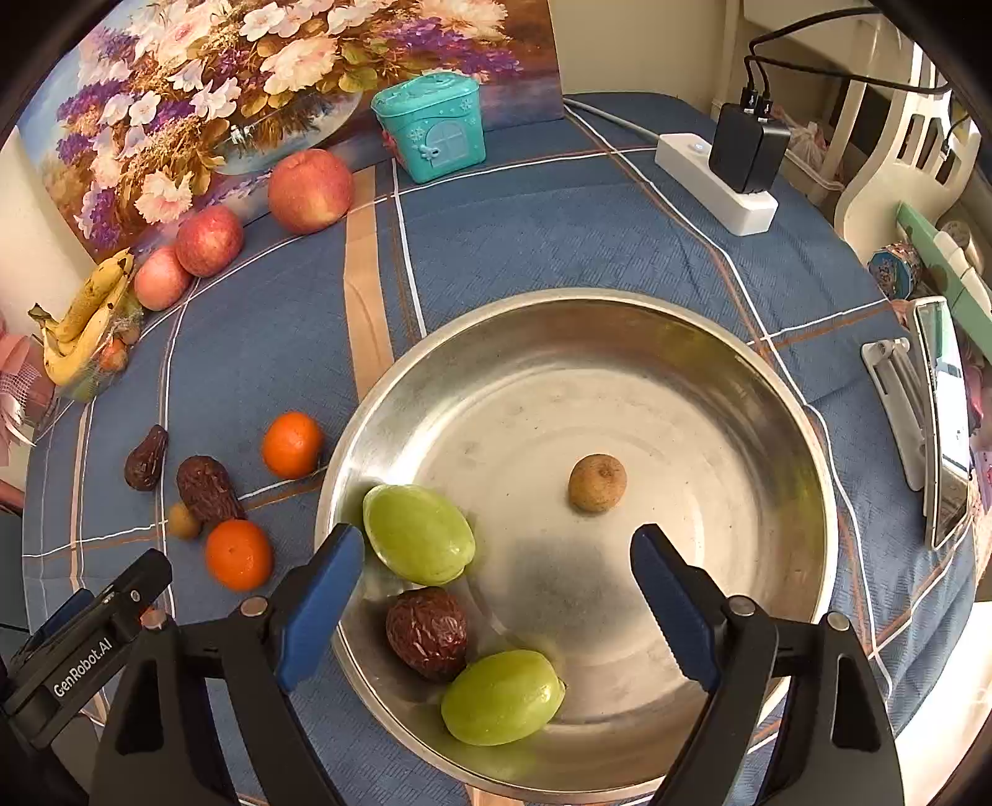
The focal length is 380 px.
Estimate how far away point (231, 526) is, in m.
0.16
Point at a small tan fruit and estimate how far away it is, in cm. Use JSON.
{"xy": [597, 482], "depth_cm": 15.0}
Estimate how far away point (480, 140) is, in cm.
25.7
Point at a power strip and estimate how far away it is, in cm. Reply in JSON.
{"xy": [717, 183], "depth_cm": 20.5}
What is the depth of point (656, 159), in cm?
25.4
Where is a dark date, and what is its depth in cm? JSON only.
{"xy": [426, 633], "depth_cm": 13.2}
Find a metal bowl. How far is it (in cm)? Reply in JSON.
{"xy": [713, 348], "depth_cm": 15.7}
